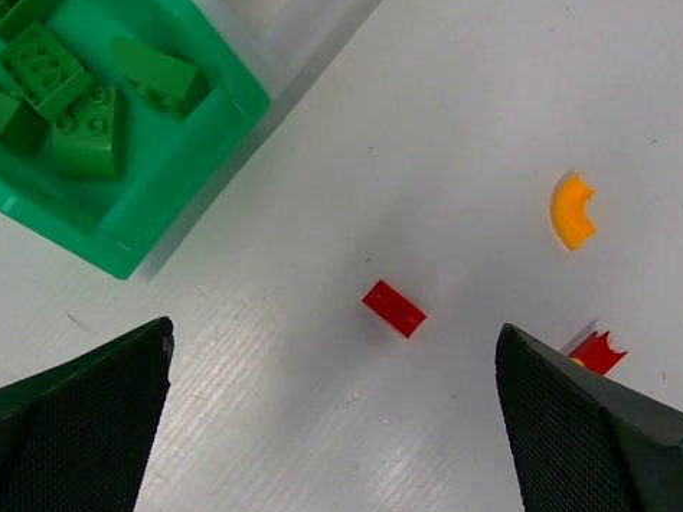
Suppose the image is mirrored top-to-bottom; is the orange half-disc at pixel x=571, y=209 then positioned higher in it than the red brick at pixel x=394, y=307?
no
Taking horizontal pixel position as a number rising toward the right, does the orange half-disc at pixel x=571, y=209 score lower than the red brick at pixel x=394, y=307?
no
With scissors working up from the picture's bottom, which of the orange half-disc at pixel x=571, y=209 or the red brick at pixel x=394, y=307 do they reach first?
the red brick
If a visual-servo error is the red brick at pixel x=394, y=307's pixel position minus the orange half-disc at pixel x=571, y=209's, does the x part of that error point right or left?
left
